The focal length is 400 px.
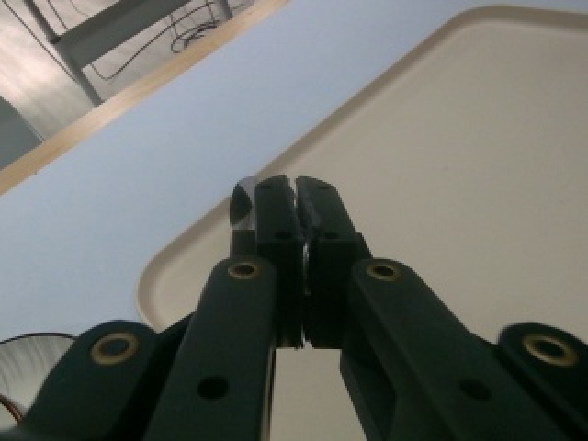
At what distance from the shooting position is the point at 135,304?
0.235m

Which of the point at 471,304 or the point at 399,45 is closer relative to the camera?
the point at 471,304

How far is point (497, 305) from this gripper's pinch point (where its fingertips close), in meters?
0.145

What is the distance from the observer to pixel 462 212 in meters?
0.239

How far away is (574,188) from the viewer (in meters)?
0.232

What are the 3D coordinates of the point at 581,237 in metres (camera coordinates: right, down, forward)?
(0.146, 0.009, 0.213)

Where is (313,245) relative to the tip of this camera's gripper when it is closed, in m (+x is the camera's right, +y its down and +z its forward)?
(0.007, 0.010, -0.018)

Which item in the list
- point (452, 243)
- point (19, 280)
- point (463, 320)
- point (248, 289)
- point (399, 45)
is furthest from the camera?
point (399, 45)

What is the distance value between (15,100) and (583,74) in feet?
9.429

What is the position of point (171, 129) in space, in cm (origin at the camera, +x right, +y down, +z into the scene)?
(-11.8, -8.8, 37.7)

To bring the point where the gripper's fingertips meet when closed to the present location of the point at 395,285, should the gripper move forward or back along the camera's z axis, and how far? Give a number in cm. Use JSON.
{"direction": "back", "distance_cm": 3.3}

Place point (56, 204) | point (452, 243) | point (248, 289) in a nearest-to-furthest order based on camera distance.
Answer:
1. point (248, 289)
2. point (452, 243)
3. point (56, 204)

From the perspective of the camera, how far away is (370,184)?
10.56 inches

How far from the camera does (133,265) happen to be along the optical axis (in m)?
0.275

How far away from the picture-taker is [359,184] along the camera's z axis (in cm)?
27.1

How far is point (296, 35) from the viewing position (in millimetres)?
433

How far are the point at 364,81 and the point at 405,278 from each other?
304 mm

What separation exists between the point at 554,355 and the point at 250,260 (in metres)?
0.053

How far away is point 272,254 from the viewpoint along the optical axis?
3.45 inches

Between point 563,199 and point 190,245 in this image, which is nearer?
point 563,199

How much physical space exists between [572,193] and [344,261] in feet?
0.663

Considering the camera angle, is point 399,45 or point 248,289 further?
point 399,45

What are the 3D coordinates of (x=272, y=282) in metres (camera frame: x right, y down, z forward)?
(-0.004, 0.012, 0.075)

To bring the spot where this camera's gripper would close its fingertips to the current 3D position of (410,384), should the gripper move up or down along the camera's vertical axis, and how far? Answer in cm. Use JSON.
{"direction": "down", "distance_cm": 2.8}

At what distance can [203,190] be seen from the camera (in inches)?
12.20

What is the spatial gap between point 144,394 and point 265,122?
0.313 metres

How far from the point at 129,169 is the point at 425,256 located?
10.35 inches
